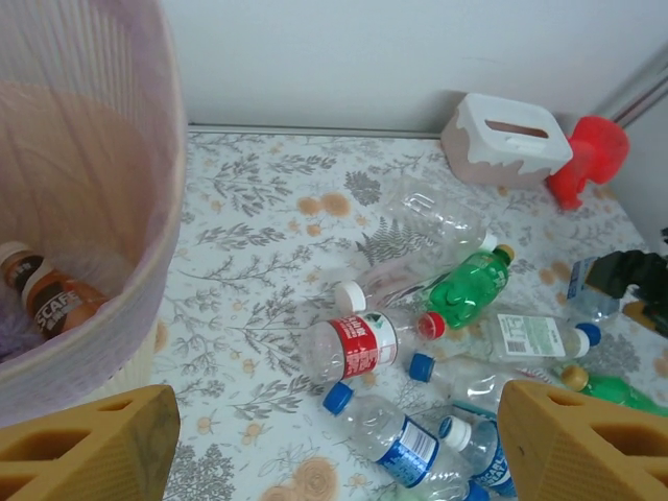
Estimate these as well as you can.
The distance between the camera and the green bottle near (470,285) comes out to 50.8 cm.
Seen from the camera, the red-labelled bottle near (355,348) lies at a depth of 40.5 cm.
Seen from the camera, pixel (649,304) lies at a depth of 49.6 cm.
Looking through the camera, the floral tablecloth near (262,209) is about 53.1 cm away.
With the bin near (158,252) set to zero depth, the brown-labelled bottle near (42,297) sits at 19.5 cm.
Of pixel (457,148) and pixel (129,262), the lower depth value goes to pixel (129,262).
